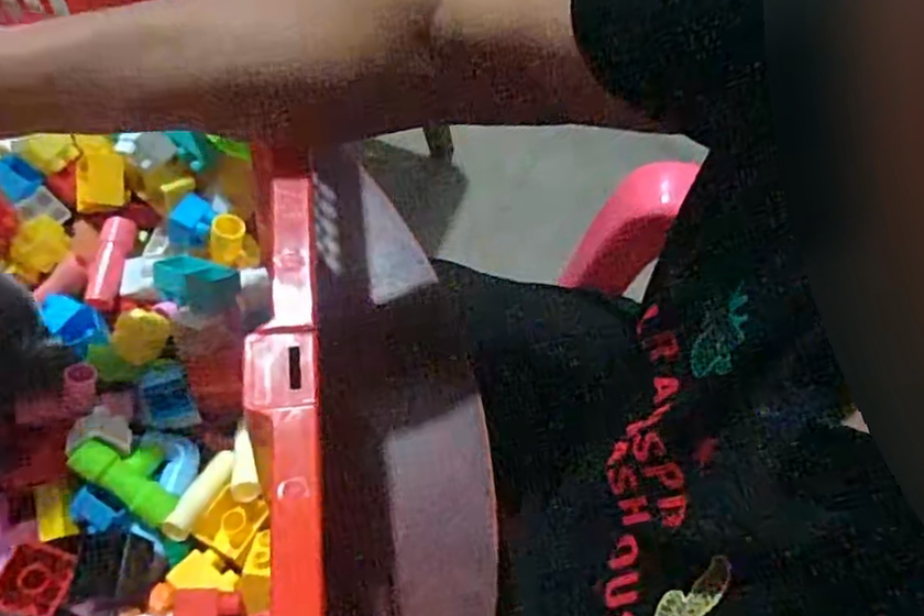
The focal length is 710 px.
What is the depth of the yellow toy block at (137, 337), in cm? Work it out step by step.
Endpoints: (111, 335), (172, 335)
Real span ≈ 3.4 cm
Apparent span = 172 - 111 = 61 px
Depth = focal length · real span / apparent span = 710 · 3.4 / 61 = 39.6 cm
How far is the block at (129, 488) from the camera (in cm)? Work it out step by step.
Endpoints: (77, 445), (173, 511)
Real span ≈ 6.2 cm
Apparent span = √((173 - 77)² + (511 - 445)²) = 116 px
Depth = focal length · real span / apparent span = 710 · 6.2 / 116 = 37.9 cm
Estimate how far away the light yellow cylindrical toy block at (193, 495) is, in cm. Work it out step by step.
Endpoints: (232, 454), (168, 537)
Real span ≈ 5.7 cm
Apparent span = √((232 - 168)² + (537 - 454)²) = 105 px
Depth = focal length · real span / apparent span = 710 · 5.7 / 105 = 38.5 cm
